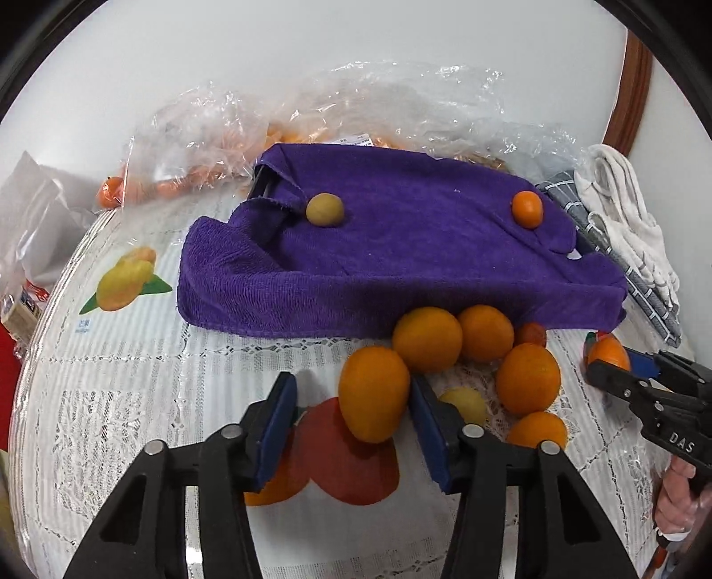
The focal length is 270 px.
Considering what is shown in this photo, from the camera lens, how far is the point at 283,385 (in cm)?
10.6

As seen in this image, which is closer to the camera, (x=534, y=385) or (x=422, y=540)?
(x=422, y=540)

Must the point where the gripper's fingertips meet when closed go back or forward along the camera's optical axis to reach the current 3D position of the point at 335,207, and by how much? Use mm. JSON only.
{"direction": "forward", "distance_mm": 59}

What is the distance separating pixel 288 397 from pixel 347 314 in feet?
0.161

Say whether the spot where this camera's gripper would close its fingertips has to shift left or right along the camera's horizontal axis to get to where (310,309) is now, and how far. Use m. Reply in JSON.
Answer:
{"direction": "left", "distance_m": 0.019}

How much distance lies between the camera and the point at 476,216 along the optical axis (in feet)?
0.811

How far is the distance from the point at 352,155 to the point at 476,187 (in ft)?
0.498

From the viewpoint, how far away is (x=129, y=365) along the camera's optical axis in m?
0.116

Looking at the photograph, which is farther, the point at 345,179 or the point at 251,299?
the point at 345,179

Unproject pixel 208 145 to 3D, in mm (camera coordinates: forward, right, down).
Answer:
(210, -142, -163)

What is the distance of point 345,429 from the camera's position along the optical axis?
0.115 m

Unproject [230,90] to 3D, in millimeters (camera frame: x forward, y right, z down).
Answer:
(216, -140, -251)

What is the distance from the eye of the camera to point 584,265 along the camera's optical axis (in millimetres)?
209

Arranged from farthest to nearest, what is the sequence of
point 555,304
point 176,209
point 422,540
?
point 176,209 → point 555,304 → point 422,540

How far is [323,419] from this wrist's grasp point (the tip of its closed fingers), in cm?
2.4

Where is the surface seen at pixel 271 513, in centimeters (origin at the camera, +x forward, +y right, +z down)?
(8.6, -3.3, 8.4)

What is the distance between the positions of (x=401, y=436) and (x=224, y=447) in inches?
3.12

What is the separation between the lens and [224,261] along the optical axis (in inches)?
4.63

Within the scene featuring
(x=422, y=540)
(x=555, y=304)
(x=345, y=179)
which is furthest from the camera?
(x=345, y=179)

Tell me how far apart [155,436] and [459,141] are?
403 mm

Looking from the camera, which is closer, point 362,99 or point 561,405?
point 561,405

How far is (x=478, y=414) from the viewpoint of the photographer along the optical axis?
0.350 ft

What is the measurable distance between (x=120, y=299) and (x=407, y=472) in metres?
0.208

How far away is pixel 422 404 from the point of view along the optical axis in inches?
3.72

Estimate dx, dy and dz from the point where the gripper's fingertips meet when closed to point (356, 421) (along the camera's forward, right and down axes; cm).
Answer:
(-2.9, 0.2, 0.9)

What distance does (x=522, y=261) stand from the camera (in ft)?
0.688

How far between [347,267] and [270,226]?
2.31 inches
